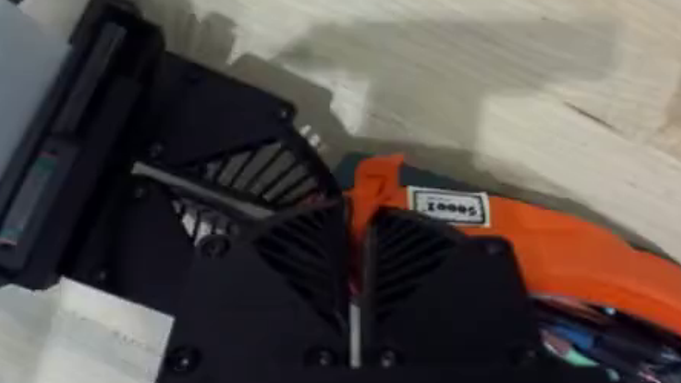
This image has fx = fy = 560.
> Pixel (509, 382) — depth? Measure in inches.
4.4 in.
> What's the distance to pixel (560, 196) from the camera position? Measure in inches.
11.9 in.
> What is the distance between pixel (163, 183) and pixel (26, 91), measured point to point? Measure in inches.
1.9 in.
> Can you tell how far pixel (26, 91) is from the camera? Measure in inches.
6.6 in.
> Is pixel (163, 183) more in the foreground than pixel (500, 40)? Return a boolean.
True
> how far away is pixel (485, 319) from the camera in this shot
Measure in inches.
5.2 in.
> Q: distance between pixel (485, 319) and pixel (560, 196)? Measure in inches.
7.6 in.
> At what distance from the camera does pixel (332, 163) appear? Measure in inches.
12.0 in.
